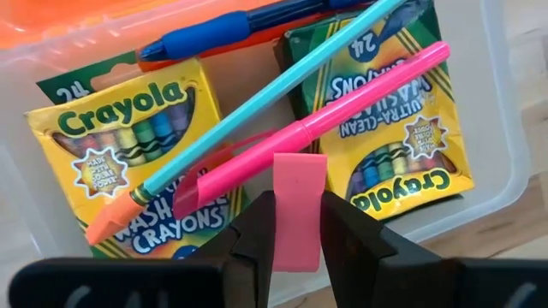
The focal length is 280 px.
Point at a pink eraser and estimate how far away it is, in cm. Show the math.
Pixel: (299, 210)
Endpoints: (299, 153), (299, 271)
Size in pixels = 271 - 153 = 118 px
Real size ~ 4.5 cm
Distance = focal length * real size / size in pixels = 280 * 4.5 / 118 = 10.7 cm
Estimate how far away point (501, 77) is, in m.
0.170
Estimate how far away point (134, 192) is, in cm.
11.3
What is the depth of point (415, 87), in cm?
13.7
